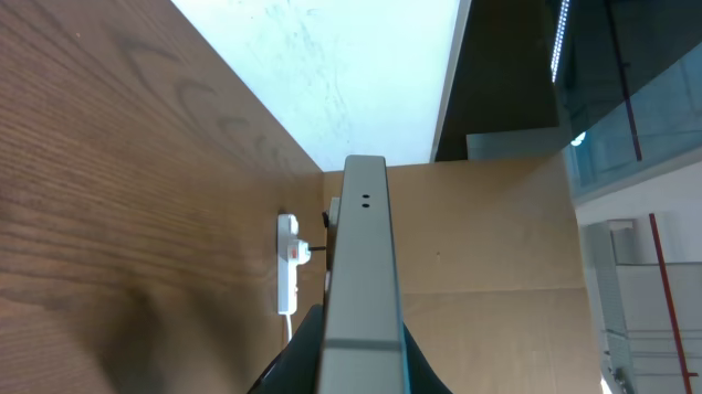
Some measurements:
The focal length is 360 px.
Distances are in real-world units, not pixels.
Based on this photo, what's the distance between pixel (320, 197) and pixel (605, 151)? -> 272.3 cm
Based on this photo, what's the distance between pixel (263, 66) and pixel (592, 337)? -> 107.0 cm
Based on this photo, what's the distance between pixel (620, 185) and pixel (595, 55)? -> 102.7 cm
